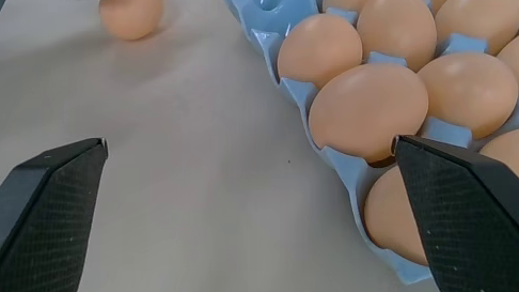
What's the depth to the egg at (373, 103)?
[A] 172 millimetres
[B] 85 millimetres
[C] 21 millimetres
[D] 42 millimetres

A

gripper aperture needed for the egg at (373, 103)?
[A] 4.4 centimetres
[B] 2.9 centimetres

A

